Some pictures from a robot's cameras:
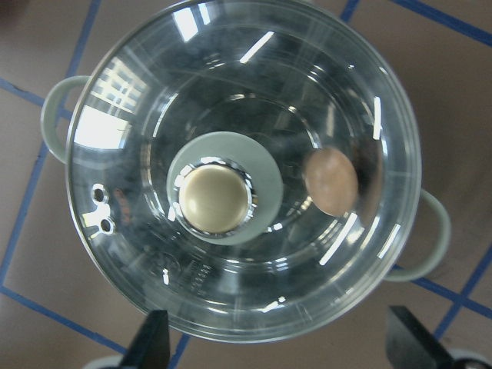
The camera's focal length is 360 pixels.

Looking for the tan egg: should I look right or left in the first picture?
right

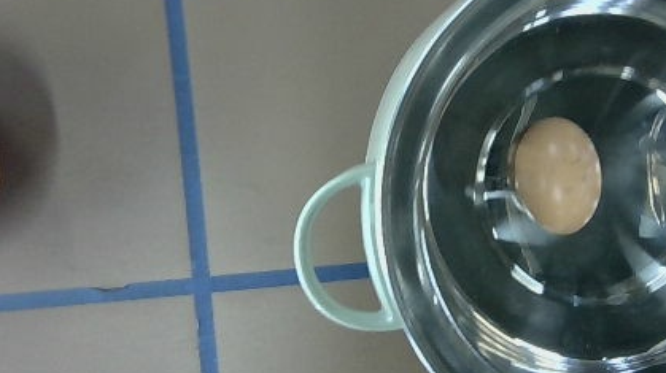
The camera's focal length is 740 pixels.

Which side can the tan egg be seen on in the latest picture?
right

